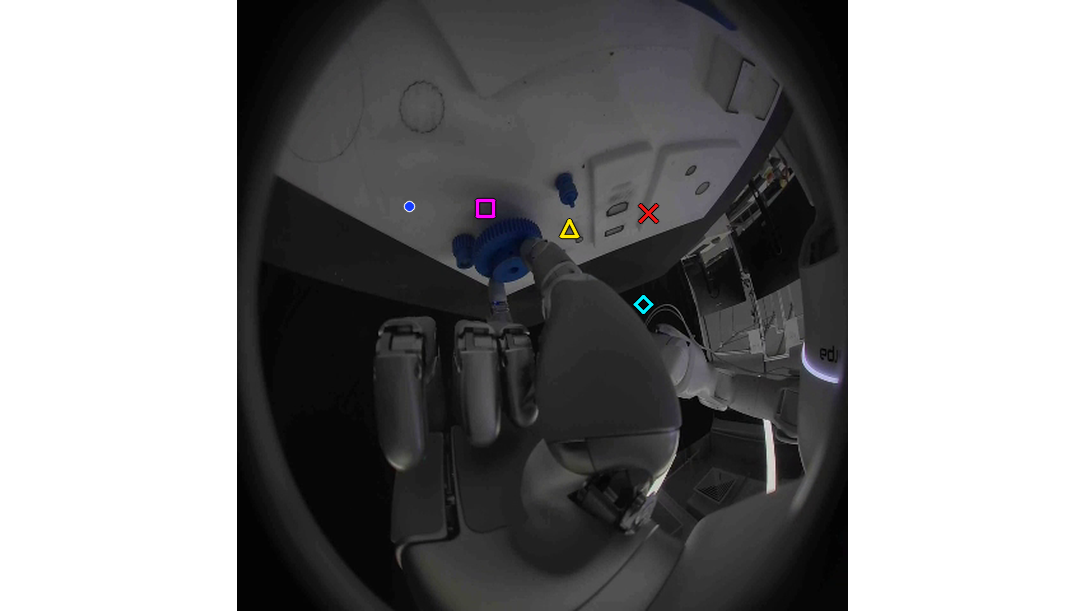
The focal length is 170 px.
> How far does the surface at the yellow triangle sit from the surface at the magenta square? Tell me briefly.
Close to 9 cm.
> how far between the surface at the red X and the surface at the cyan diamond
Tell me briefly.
Around 121 cm.
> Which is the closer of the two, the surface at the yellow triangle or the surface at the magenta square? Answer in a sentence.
The surface at the magenta square sits closer.
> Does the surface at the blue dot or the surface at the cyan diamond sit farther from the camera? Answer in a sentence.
The farther one is the surface at the cyan diamond.
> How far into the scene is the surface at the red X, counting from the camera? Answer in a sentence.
It's about 16 cm away.
